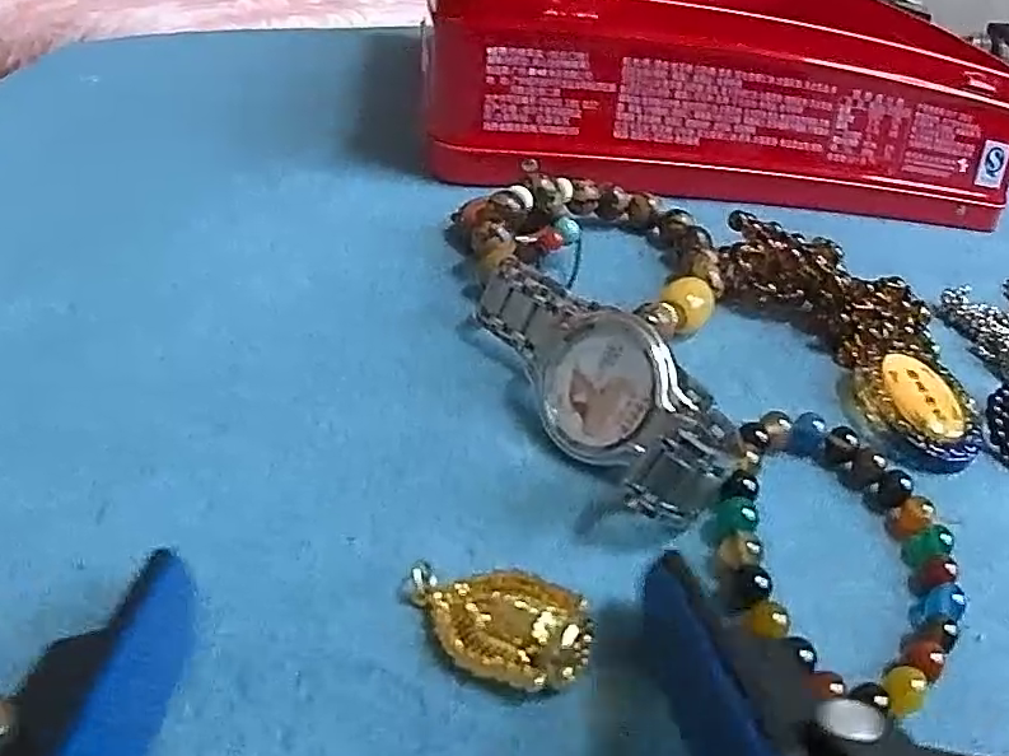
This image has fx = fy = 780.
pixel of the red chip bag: Not in the image
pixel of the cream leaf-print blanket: Not visible
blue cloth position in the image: (34, 329)
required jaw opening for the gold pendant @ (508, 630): 2.6 cm
